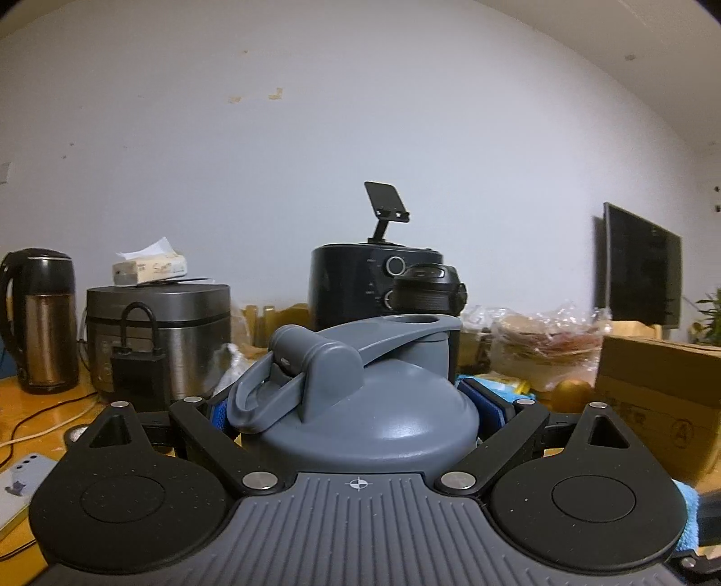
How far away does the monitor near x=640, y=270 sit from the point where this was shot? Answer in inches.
I'd say 46.9 in.

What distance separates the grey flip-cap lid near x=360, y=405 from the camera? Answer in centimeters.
Close to 9.0 cm.

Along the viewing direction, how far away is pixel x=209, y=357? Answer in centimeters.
52.5 cm, roughly.

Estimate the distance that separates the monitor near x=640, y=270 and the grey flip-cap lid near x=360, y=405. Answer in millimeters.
Approximately 1767 mm.

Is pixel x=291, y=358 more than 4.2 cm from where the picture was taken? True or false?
True

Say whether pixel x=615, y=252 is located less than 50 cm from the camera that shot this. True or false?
False

